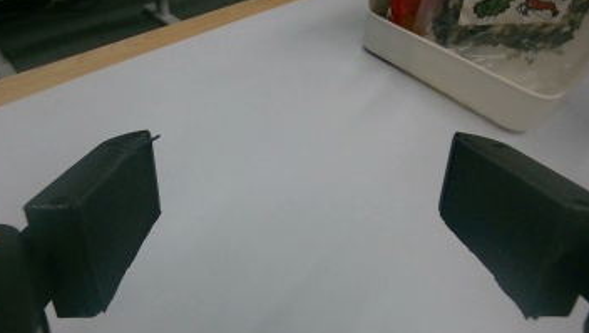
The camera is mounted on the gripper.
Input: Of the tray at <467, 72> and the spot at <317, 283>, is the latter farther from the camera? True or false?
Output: false
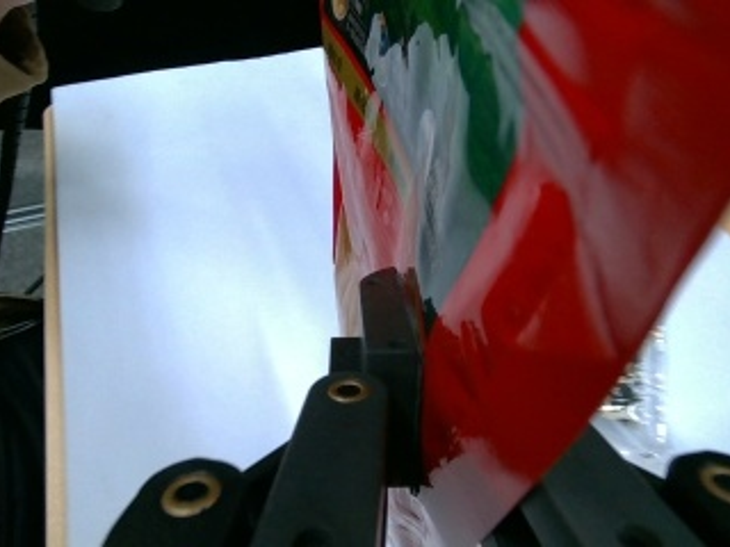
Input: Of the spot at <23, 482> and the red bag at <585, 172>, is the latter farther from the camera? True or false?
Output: false
